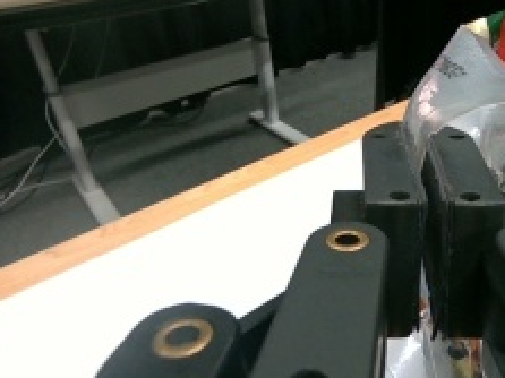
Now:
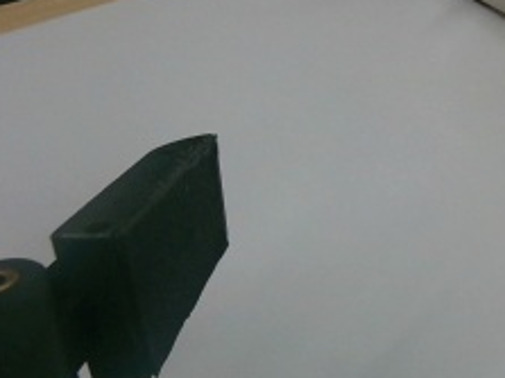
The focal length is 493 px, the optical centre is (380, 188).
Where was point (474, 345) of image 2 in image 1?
out of view
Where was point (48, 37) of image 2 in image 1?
[183, 230]
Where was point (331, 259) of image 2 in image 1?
out of view
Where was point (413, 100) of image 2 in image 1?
hidden
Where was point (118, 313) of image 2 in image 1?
on the gripper
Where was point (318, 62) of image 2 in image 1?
hidden
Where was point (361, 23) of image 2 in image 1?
hidden
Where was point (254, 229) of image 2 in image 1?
hidden
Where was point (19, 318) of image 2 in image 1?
on the gripper
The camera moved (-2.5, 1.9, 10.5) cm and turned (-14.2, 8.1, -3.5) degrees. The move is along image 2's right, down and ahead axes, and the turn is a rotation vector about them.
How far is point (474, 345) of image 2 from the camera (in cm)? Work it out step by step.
Same point in image 1: out of view, so can't triangulate
Estimated depth ≈ 23.3 cm
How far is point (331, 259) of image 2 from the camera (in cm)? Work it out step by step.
Same point in image 1: out of view, so can't triangulate
Estimated depth ≈ 25.4 cm
